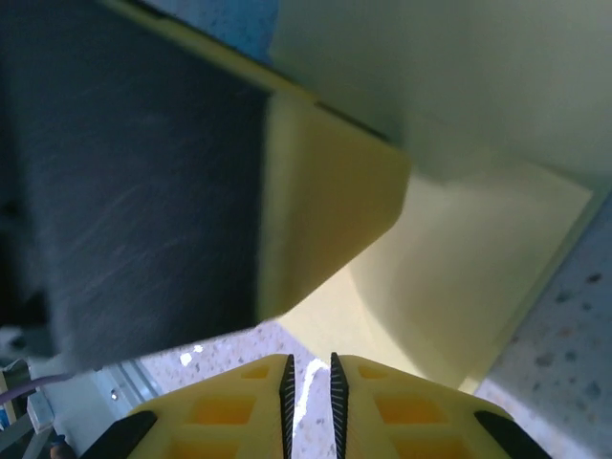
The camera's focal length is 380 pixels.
Using depth, how far is the spot at column 426, row 174 from the spot at column 432, row 149? Answer in a sentence. The distance from the spot at column 426, row 174 to the spot at column 432, row 149 is 6 mm.
How far does the camera sit from the spot at column 426, row 174? Answer in a sentence. Relative to the camera, the spot at column 426, row 174 sits at a depth of 92 mm.
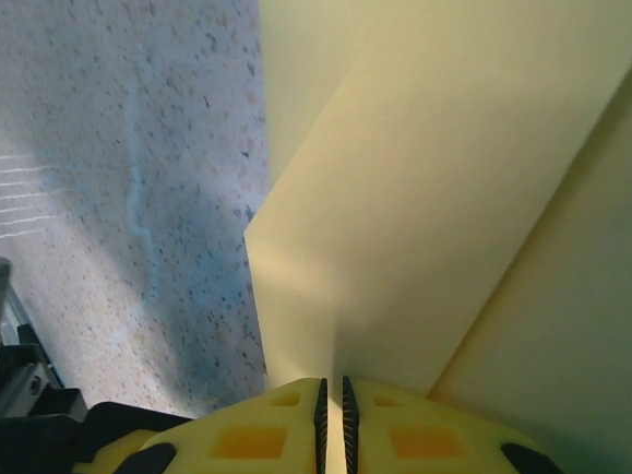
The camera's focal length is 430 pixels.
Using depth, how far is the spot at column 226, row 350 from the spot at column 151, row 18? Answer in a sentence. The distance from the spot at column 226, row 350 to the spot at column 151, row 18 is 106 mm.
How far does the camera sit from the spot at column 226, row 350? Answer in a sentence. Relative to the camera, the spot at column 226, row 350 sits at a depth of 141 mm.
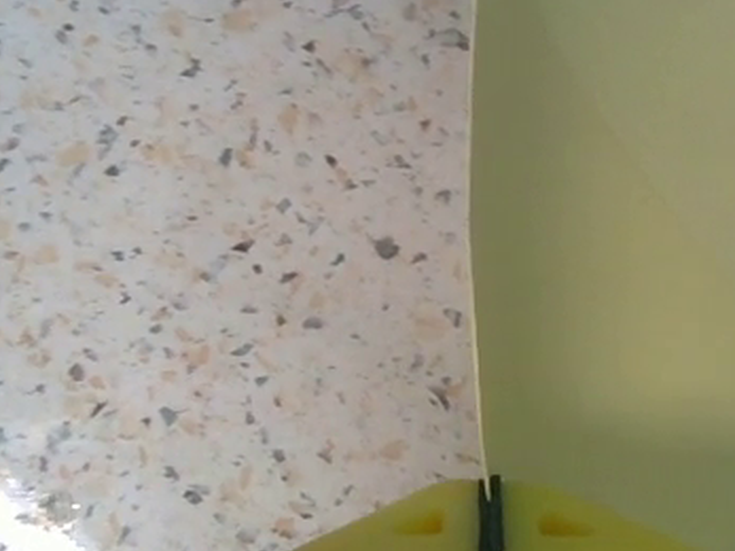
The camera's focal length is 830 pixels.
Using depth, how far is the spot at column 443, row 312 from the spot at column 13, row 272? Answer in a sentence. The distance from the spot at column 443, row 312 to the spot at column 13, row 272 is 70 mm.
How far does the camera sit from the spot at column 653, row 441? Answer in a sentence. Relative to the camera, the spot at column 653, row 441 sits at a depth of 118 mm.
